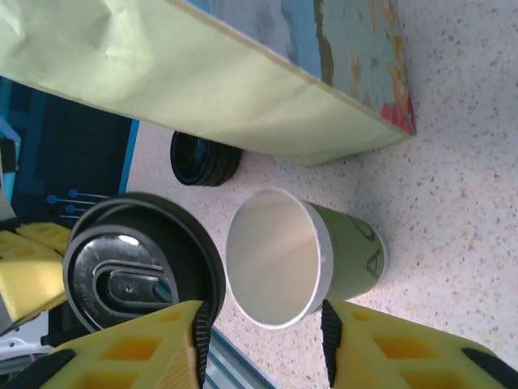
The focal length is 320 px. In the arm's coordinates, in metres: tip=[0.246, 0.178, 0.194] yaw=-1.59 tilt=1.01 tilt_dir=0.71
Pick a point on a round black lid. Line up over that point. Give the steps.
Round black lid: at (137, 267)
Where the gripper would land: (459, 286)
Offset right in the image ~ -0.075 m
Offset up in the image ~ 0.015 m
Image right, in the arm's axes = (cos(yaw), sin(yaw)) = (cos(-1.59), sin(-1.59)) = (-0.019, -1.000)
Image up, in the arm's axes = (-sin(yaw), cos(yaw)) = (1.000, -0.019)
Move = offset right * image right + offset up * image up = -0.075 * (-0.019, -1.000) + 0.015 * (1.000, -0.019) = (0.016, 0.075) m
New position = tip + move = (0.246, 0.178) + (0.016, 0.075) = (0.262, 0.253) m
Length of the move = sqrt(0.016**2 + 0.075**2) = 0.077 m
Lined up before moving (within 0.02 m)? 0.077 >= 0.02, so no
